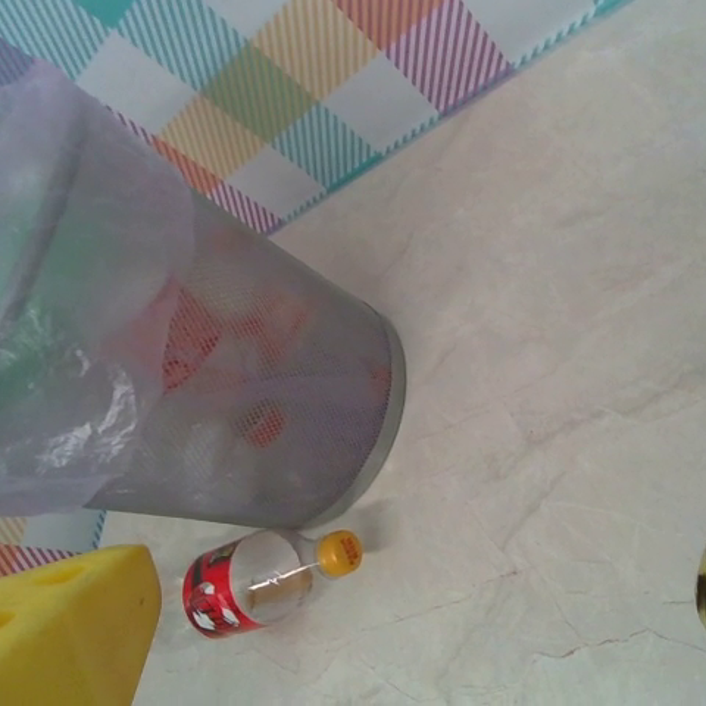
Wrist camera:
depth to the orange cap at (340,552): 15.6 inches
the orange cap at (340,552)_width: 1.3 inches
